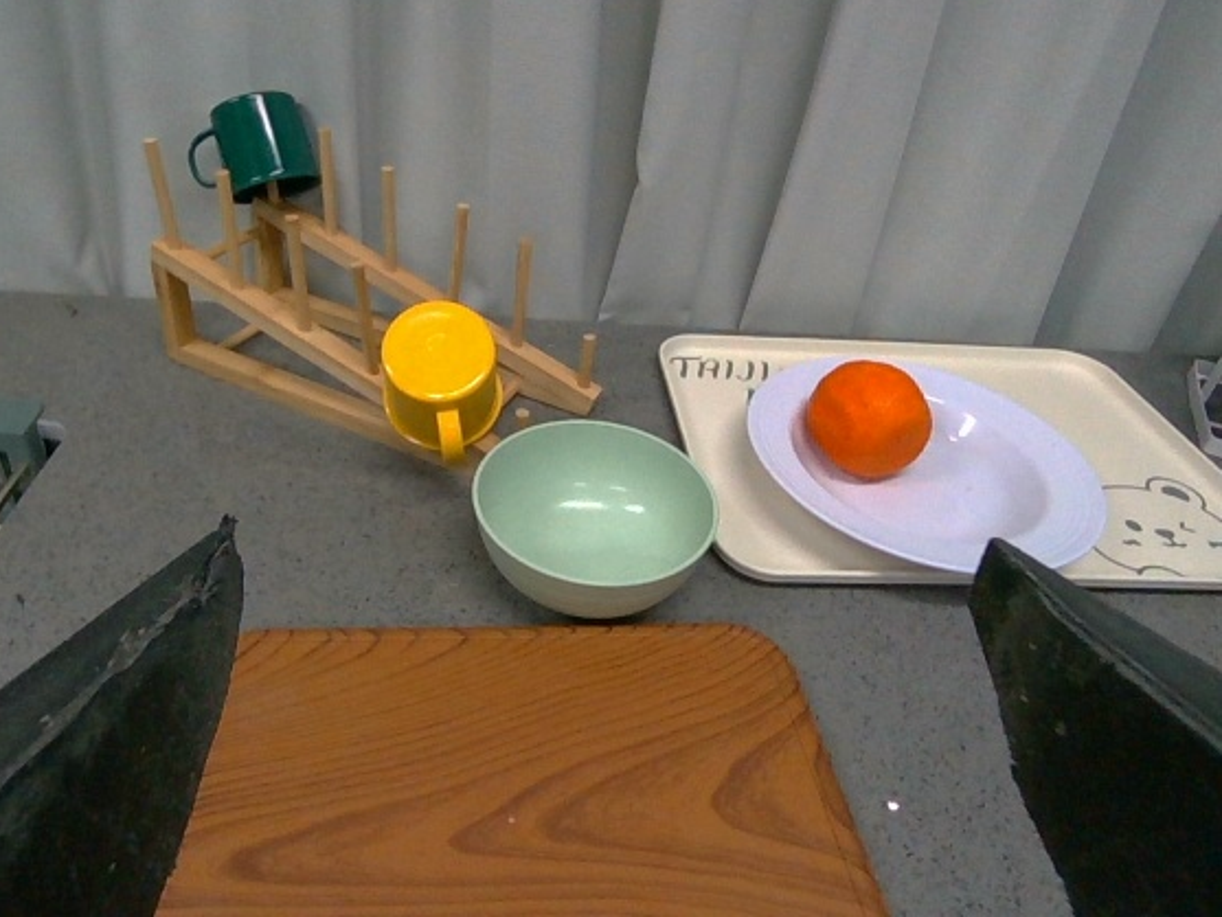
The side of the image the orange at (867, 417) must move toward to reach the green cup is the left.
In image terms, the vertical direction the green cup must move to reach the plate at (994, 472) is down.
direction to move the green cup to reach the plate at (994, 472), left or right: right
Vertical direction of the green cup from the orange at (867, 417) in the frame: up
